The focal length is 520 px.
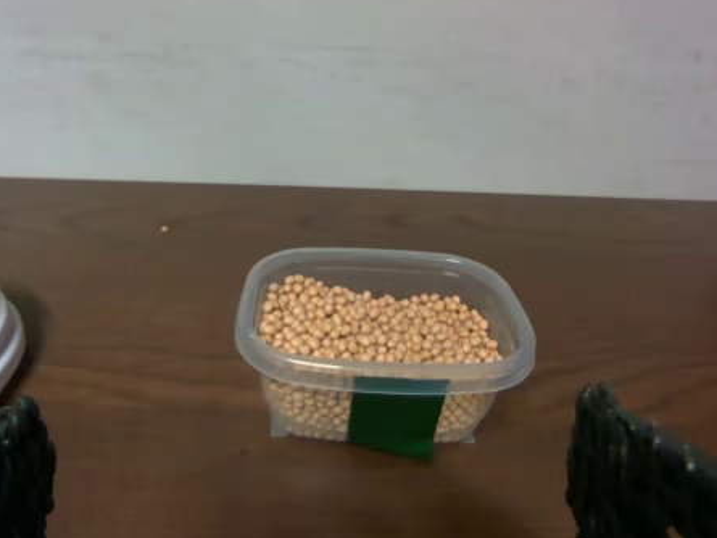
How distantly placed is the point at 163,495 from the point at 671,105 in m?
0.645

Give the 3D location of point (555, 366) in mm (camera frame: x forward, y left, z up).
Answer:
(375, -133, -67)

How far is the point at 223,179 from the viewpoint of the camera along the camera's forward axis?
0.605 m

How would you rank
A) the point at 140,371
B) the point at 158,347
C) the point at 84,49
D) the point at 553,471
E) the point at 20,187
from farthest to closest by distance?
the point at 20,187 > the point at 84,49 > the point at 158,347 > the point at 140,371 > the point at 553,471

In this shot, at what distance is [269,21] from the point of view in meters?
0.526

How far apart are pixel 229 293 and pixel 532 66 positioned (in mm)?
407

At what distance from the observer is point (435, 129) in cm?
60.5

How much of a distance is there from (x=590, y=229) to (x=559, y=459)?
324mm

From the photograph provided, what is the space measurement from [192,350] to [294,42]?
349mm

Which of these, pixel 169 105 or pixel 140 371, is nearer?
pixel 140 371

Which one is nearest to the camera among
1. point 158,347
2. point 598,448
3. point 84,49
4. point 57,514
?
point 598,448

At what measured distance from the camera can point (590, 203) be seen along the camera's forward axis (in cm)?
62.5

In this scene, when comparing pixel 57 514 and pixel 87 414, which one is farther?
pixel 87 414

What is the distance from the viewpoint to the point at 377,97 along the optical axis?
0.578 meters

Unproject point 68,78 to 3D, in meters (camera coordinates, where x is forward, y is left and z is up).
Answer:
(0.526, 0.311, 0.205)

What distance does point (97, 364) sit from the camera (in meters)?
0.335

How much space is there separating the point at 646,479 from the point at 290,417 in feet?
0.759

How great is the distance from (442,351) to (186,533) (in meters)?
0.163

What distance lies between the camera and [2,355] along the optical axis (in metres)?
0.302

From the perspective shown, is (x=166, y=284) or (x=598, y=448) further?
(x=166, y=284)

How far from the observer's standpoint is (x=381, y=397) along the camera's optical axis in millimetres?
266

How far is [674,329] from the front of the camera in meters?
0.422

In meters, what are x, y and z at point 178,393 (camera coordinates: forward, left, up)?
(0.320, 0.114, -0.079)
